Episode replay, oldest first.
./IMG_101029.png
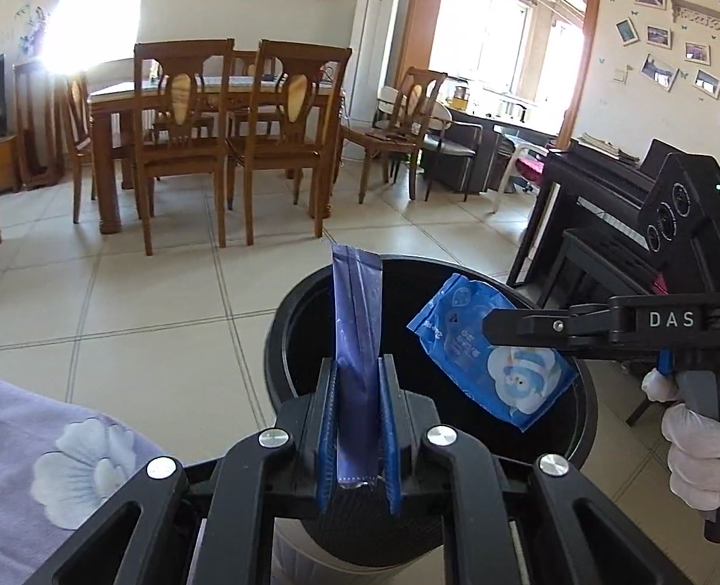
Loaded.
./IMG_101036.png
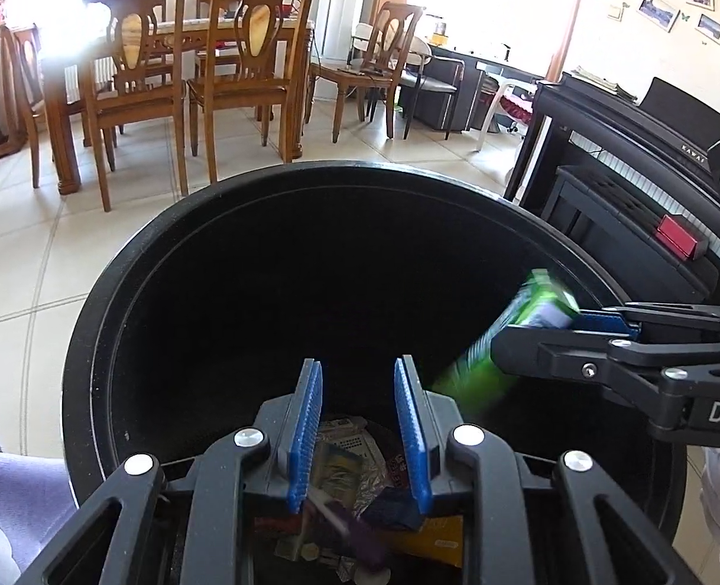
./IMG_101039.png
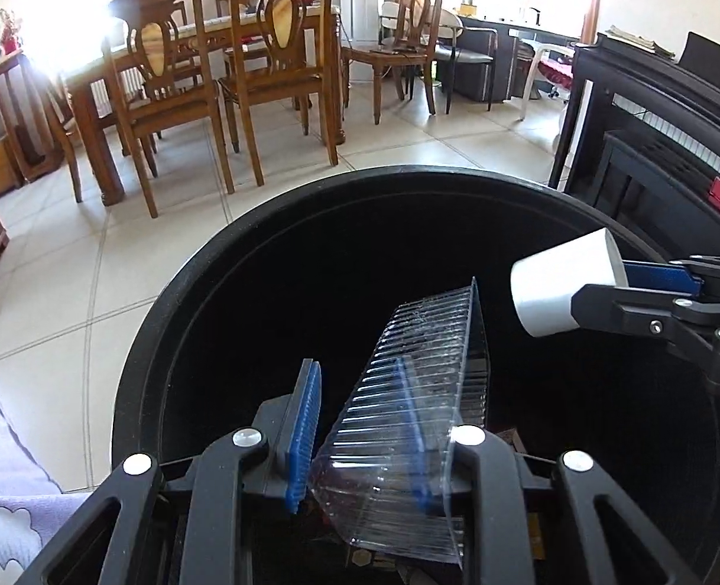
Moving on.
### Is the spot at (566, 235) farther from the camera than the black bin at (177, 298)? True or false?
true

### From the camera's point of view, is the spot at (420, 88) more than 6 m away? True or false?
false

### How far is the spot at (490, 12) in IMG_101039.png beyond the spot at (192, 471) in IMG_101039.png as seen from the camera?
Just about 2.34 m.

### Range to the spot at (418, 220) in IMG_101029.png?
Maybe 2.40 m.

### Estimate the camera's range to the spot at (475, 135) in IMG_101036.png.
The spot at (475, 135) in IMG_101036.png sits about 2.90 m away.

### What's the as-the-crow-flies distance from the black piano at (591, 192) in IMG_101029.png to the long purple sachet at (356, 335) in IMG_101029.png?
Just about 1.49 m.

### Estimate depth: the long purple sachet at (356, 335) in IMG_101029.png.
About 0.12 m.

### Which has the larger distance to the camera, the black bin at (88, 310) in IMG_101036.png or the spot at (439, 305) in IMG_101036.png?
I'd go with the spot at (439, 305) in IMG_101036.png.

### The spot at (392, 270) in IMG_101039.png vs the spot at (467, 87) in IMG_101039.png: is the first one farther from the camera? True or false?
false

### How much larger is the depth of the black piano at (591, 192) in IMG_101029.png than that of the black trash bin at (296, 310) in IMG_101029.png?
Around 0.92 m deeper.

